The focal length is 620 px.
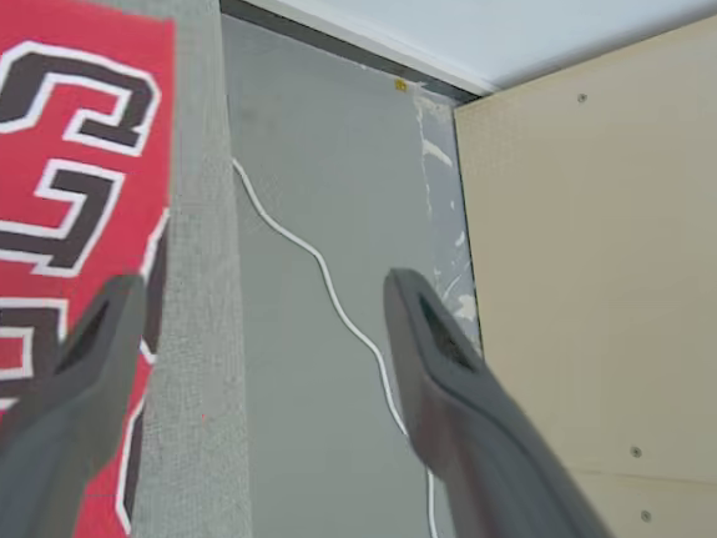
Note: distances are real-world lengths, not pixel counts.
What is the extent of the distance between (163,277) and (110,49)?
8.8 centimetres

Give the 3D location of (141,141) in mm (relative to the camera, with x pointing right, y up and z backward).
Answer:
(-83, 49, -227)

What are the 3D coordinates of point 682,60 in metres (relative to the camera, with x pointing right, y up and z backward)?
(0.410, 0.266, -0.829)

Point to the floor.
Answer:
(346,125)

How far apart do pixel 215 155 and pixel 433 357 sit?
0.205 metres

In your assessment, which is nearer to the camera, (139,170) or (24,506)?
(24,506)

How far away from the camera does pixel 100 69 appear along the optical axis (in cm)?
21.5

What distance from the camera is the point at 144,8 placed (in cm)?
24.8

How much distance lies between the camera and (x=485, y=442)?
0.080m

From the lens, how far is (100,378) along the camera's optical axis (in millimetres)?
81

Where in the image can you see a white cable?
(322, 262)

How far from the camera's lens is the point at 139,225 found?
222 millimetres

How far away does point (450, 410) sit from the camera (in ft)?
0.281

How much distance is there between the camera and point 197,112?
0.267 meters

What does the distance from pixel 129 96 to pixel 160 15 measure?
54mm

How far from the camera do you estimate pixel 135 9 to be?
244 millimetres
